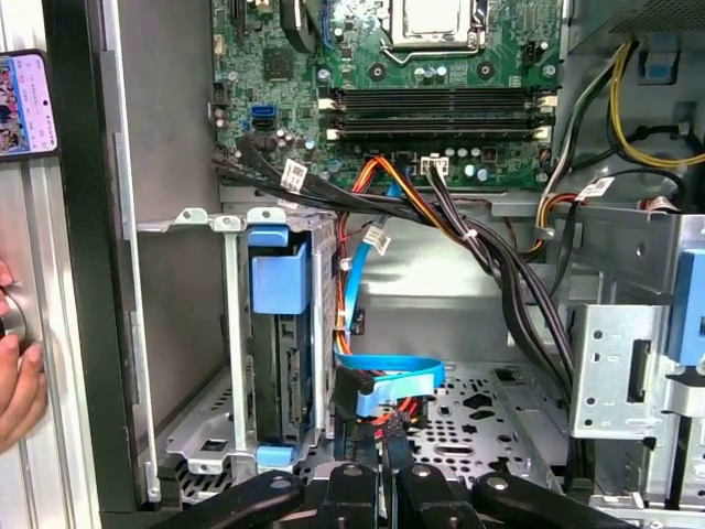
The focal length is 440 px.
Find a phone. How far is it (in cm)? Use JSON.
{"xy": [28, 127], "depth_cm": 34.1}
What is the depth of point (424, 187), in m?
0.310
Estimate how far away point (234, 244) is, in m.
0.196
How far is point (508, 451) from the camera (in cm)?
25.2
